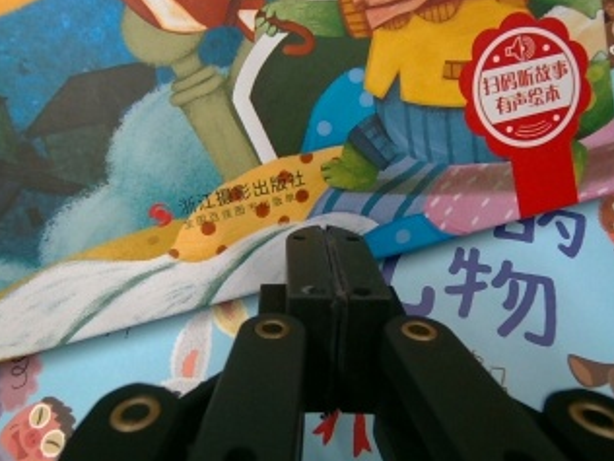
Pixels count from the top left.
> What is the distance between the camera and the surface at 383,176? No need to be exact.
Somewhere near 11 cm.
> depth of the surface at 589,158
No need to be exact.
Somewhere near 12 cm.
> is the surface at 113,72 further away than 20 cm from cam
nope
> Camera distance of the surface at 583,339? No need to be exact.
I'd say 11 cm.
> How far is the surface at 51,70 away from the surface at 589,158? No need to be exact.
I get 14 cm.
> Distance of the surface at 383,176 relative to the surface at 583,339? No need to be exact.
roughly 6 cm
> camera to the surface at 51,70 distance pls
No need to be exact.
Its depth is about 9 cm.
> How far do you reckon the surface at 148,86 is from the surface at 576,78? No need to be exact.
Best guess: 11 cm.
